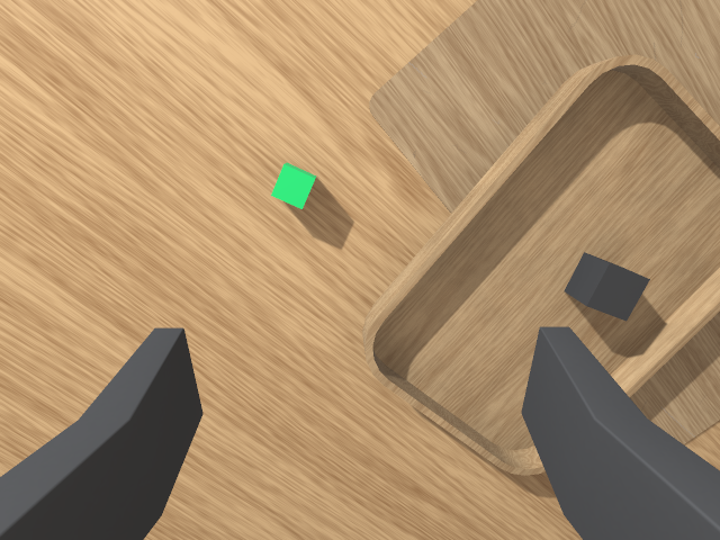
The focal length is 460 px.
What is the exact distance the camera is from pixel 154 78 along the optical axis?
1.028 feet

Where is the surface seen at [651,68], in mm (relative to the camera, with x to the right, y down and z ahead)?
(191, -132, 301)

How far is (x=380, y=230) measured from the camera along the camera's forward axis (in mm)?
350

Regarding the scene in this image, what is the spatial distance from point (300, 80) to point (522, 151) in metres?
0.159

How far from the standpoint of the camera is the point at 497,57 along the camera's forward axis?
32.0cm

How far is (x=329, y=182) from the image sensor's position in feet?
1.112

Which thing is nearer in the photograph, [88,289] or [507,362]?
[88,289]

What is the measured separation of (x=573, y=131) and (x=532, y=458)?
26.8cm

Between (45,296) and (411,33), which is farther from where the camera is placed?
(45,296)

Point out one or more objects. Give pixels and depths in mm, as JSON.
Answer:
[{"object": "tray", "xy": [531, 242], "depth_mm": 354}, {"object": "block", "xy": [294, 186], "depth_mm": 315}]

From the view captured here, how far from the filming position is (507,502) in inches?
16.78

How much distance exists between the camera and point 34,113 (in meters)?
0.315

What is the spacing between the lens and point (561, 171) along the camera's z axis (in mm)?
341

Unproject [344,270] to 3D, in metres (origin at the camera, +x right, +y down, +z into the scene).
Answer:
(-0.012, 0.000, 0.358)

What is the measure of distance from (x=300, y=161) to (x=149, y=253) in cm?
13.4

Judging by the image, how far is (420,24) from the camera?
0.313m

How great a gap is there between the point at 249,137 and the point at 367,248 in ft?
0.385

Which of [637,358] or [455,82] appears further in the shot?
[637,358]
